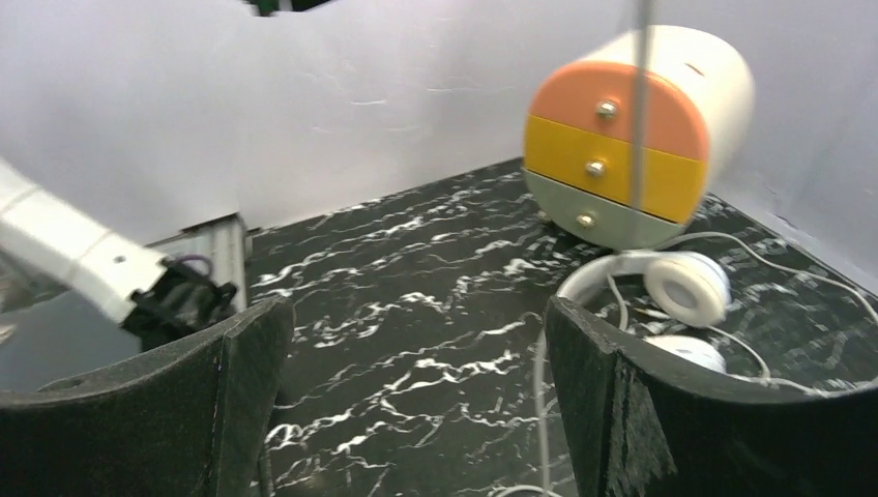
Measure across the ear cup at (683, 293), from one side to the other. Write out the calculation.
True size ≈ 7.9 cm
Opposite edges: (672, 317), (703, 256)
Apparent size = √((703 - 672)² + (317 - 256)²) = 68 px
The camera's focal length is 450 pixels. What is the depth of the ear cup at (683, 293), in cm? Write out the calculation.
Depth = focal length · true size / apparent size = 450 · 7.9 / 68 = 52.3 cm
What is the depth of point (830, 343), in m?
0.49
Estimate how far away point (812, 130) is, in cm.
56.8
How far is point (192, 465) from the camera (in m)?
0.09
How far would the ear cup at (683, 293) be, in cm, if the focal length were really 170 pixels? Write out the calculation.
Depth = focal length · true size / apparent size = 170 · 7.9 / 68 = 19.8 cm
